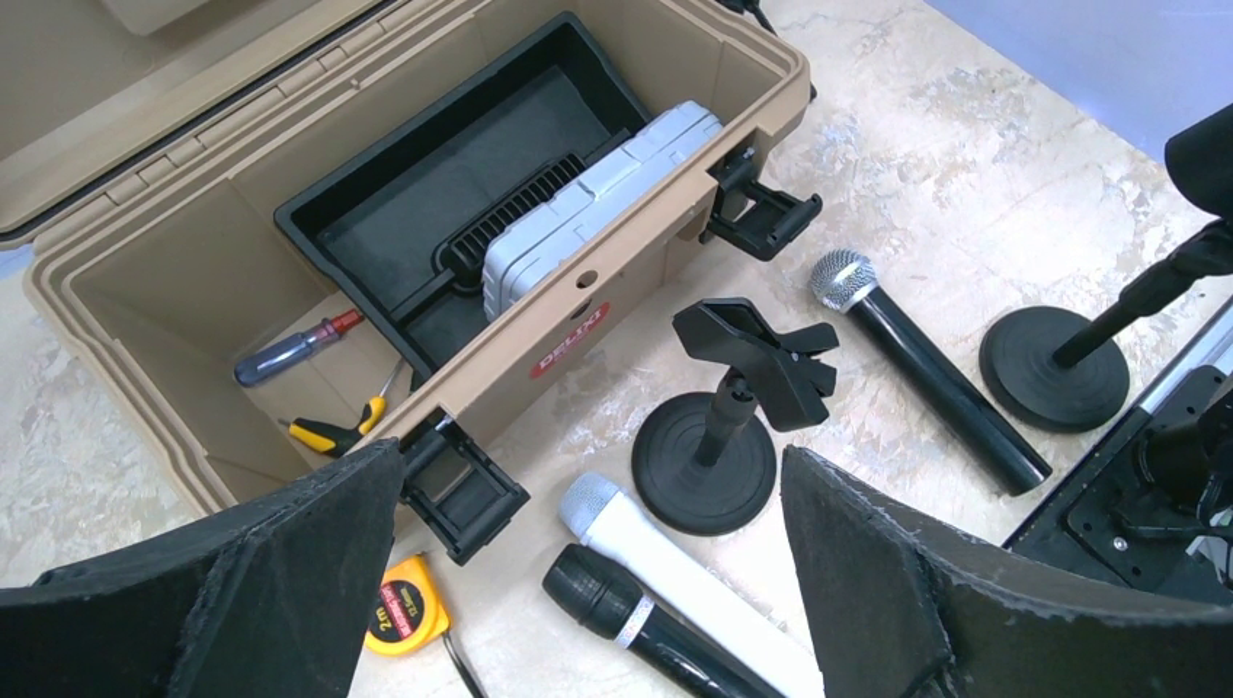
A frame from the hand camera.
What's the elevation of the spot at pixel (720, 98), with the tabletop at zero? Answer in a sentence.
Its height is 11.5 centimetres.
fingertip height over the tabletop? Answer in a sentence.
The drop is 33.2 centimetres.
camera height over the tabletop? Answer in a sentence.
It's 47.8 centimetres up.
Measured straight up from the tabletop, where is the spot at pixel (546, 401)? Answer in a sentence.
Its height is 0.0 centimetres.
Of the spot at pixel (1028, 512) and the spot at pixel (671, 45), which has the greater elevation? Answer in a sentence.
It's the spot at pixel (671, 45).
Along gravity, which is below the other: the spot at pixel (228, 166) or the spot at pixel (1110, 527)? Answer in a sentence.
The spot at pixel (1110, 527) is lower.
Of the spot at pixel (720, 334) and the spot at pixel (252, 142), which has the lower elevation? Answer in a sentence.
It's the spot at pixel (252, 142).
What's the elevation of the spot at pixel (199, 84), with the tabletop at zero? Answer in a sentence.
It's 19.0 centimetres up.
